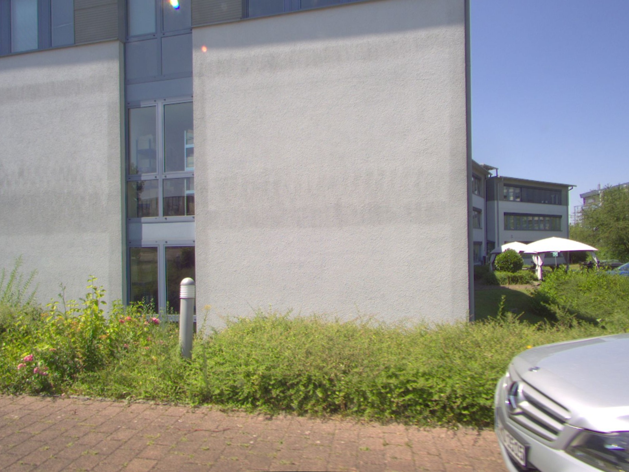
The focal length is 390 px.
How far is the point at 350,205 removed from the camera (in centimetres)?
800

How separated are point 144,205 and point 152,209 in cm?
31

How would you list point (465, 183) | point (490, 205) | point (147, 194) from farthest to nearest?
point (490, 205) > point (147, 194) > point (465, 183)

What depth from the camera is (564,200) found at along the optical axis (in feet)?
169

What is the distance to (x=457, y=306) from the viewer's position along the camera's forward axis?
7554mm

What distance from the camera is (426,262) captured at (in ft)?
25.3

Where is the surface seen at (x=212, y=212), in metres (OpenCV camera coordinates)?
(-2.28, -0.51, 8.52)

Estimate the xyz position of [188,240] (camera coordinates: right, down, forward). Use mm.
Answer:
(-2930, 93, 8782)

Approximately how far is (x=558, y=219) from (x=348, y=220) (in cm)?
5239

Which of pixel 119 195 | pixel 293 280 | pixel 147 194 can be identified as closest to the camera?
pixel 293 280

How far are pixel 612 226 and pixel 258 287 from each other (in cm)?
4371

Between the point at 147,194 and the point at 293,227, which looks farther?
the point at 147,194

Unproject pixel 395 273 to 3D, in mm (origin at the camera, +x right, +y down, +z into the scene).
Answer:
(1608, 718, 7803)

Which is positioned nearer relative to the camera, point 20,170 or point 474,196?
point 474,196

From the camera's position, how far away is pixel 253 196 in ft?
27.4

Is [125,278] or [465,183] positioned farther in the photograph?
[125,278]

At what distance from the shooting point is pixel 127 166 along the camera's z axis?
9.14 meters

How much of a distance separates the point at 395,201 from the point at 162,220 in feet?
17.4

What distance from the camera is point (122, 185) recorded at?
29.5 feet

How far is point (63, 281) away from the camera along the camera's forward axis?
9.21 meters

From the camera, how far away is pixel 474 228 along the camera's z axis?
7.90m

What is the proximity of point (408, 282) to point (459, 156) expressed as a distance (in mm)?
2546

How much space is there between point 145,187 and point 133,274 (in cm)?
210
